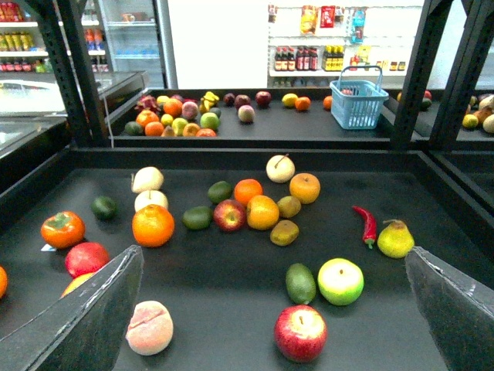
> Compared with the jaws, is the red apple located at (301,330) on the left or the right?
right
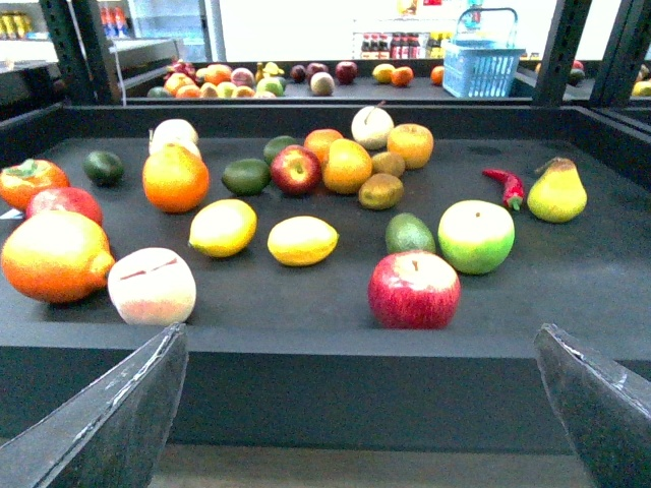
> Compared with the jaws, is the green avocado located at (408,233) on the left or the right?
right
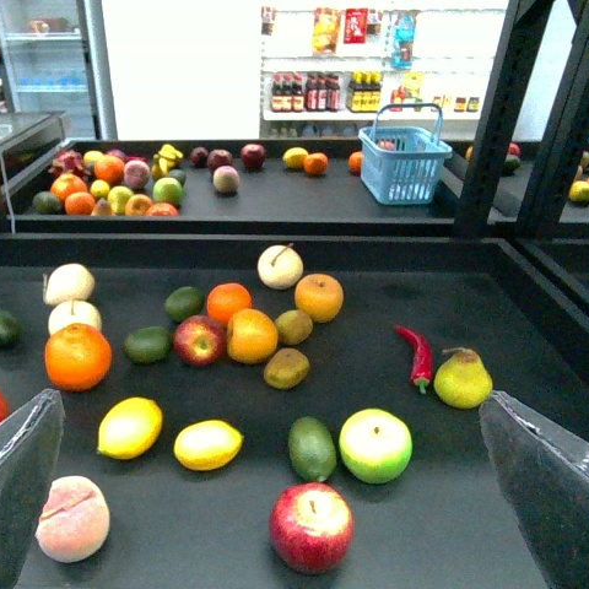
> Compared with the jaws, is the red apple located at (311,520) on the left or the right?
right
